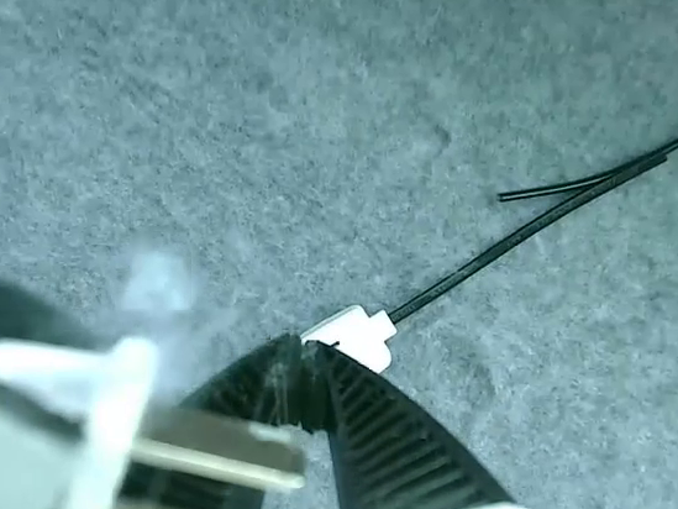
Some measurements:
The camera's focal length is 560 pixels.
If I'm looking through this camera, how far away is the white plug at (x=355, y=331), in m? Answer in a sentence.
From the lens, the white plug at (x=355, y=331) is about 0.227 meters away.
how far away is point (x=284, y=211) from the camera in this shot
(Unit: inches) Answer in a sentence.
Relative to the camera, point (x=284, y=211) sits at a depth of 9.5 inches.
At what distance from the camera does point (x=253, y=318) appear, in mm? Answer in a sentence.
The camera is separated from point (x=253, y=318) by 245 millimeters.
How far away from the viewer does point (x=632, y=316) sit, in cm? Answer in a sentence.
The range from the camera to point (x=632, y=316) is 24.1 centimeters.
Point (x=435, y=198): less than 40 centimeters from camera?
Yes
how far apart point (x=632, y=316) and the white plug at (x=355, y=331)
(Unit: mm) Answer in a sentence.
The estimated distance from the white plug at (x=355, y=331) to point (x=632, y=316) is 122 millimeters.
